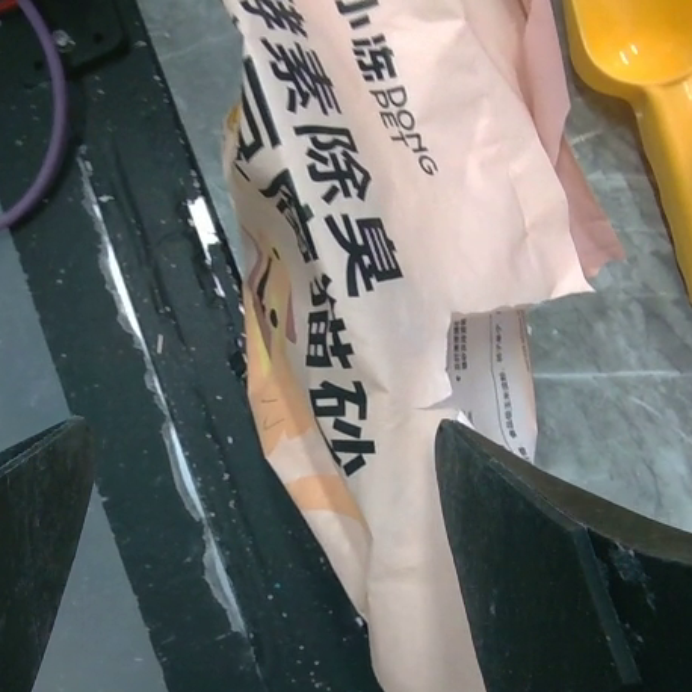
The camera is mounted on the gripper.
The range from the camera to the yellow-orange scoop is 0.291 meters.
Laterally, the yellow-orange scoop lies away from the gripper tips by 0.181 meters to the right.
